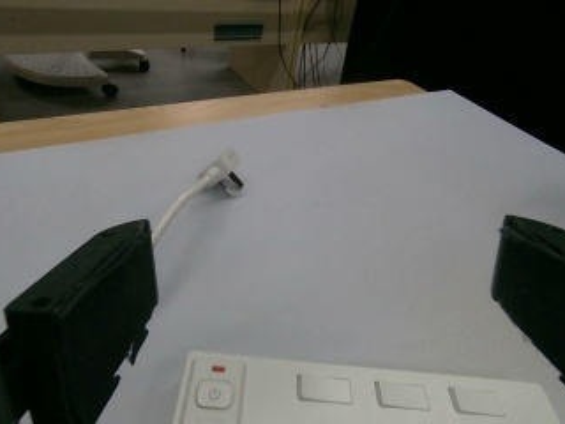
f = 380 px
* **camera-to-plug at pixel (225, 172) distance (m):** 0.337
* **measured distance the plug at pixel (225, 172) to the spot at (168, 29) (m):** 1.213
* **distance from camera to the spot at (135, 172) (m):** 0.361
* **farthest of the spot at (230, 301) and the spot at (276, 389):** spot at (230, 301)
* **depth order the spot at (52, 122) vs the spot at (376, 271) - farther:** spot at (52, 122)
